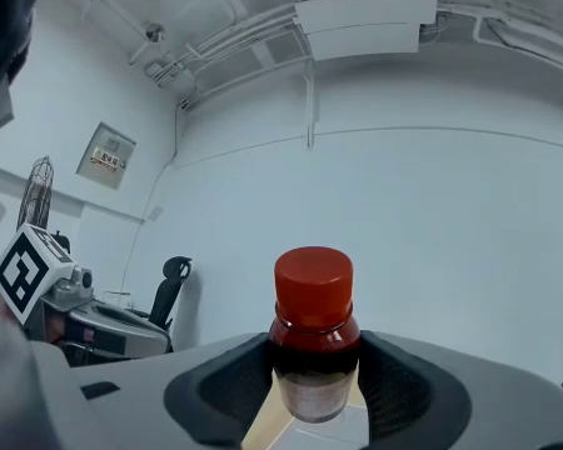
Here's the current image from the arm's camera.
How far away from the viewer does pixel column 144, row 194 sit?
1.93 m
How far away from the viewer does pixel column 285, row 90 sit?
1.65 m
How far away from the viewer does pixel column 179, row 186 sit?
1.95 m
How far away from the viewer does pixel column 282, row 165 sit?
1.37 m
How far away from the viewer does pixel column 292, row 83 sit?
1.65 m
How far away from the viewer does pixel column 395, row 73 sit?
1.17 m
